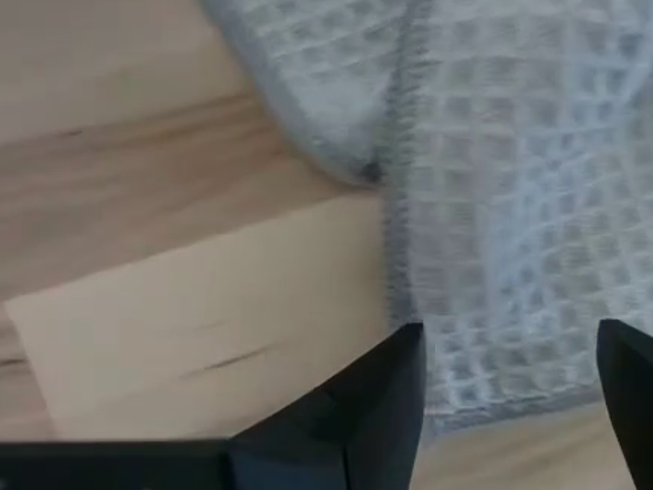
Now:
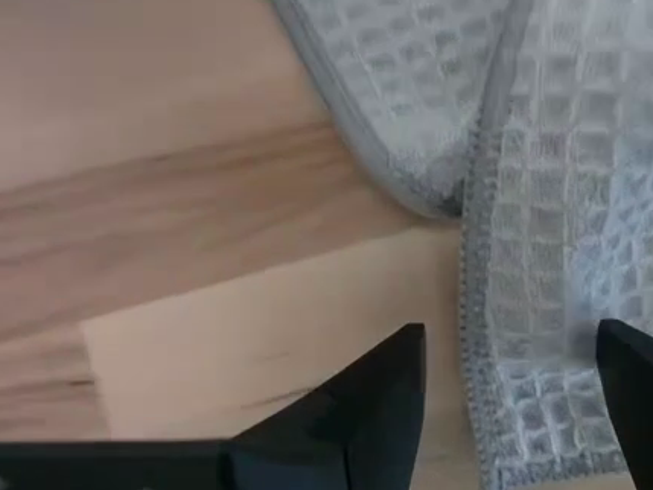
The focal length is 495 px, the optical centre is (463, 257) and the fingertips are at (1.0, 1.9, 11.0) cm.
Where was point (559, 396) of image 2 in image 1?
[486, 348]
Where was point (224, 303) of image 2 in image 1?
[157, 276]
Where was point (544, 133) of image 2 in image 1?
[452, 97]
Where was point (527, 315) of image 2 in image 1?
[448, 272]
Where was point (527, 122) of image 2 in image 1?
[437, 87]
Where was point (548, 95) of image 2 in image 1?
[455, 60]
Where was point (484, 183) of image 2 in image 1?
[401, 147]
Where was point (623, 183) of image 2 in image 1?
[528, 145]
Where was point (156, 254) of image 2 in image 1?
[83, 230]
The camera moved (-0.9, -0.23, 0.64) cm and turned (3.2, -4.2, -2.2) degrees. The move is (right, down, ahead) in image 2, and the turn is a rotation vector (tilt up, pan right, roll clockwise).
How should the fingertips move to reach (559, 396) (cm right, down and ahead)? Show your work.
Same point in image 1: (486, 348)
Lens distortion: small
Without the rotation = (486, 348) rotated by (-3.2, 4.2, 2.2) degrees = (519, 379)
Disparity in x = 519 - 559 = -40 px
Pixels from centre = 519 - 463 = 56 px
Depth = (focal length × move right - pixels from centre × move ahead) / disparity = (495 × (-0.9) - 56 × 0.64) / (-40) = (-445.5 - 35.84) / (-40) = -481.34 / (-40) = 12.0 cm
Right of the camera = (x - centre x) × depth / focal length = (559 - 463) × 12.0 / 495 = 2.3 cm
Down from the camera = (y - centre y) × depth / focal length = (396 - 257) × 12.0 / 495 = 3.4 cm
From the fingertips = (right, down, depth) - fingertips = (2.3, 3.4, 12.0) - (1.0, 1.9, 11.0) = (1.3, 1.5, 1.0) cm
Between the fingers? no
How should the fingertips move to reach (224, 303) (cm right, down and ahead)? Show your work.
Same point in image 1: (157, 276)
Lens distortion: small, but the parallax is too slight for a reliable depth
Depth ≈ 11.6 cm
Right of the camera = (x - centre x) × depth / focal length = (224 - 463) × 11.6 / 495 = -5.6 cm
Down from the camera = (y - centre y) × depth / focal length = (303 - 257) × 11.6 / 495 = 1.1 cm
From the fingertips = (right, down, depth) - fingertips = (-5.6, 1.1, 11.6) - (1.0, 1.9, 11.0) = (-6.6, -0.8, 0.6) cm
Between the fingers? no
